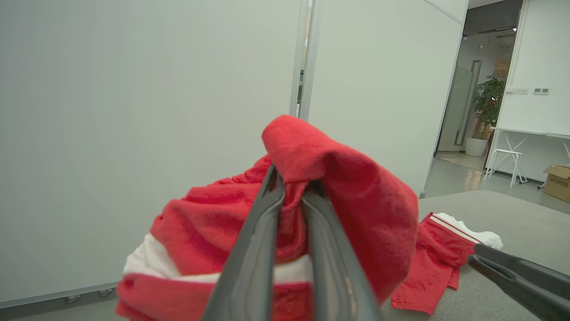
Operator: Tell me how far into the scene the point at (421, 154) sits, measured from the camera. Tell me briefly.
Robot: From the lens, the point at (421, 154) is about 128.2 cm away.
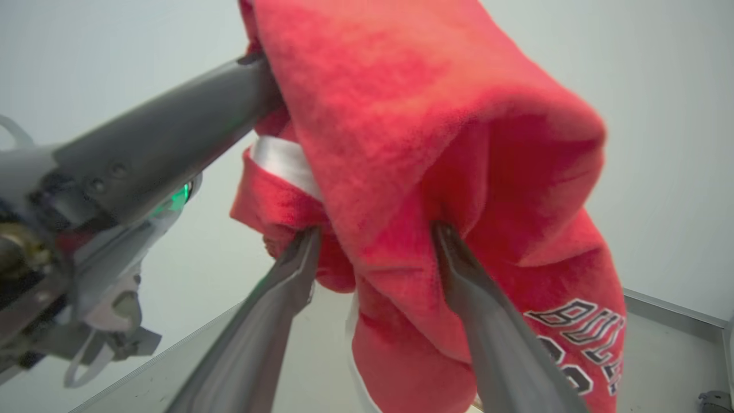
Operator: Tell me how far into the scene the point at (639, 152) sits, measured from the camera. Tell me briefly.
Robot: From the lens, the point at (639, 152) is about 50.7 cm away.
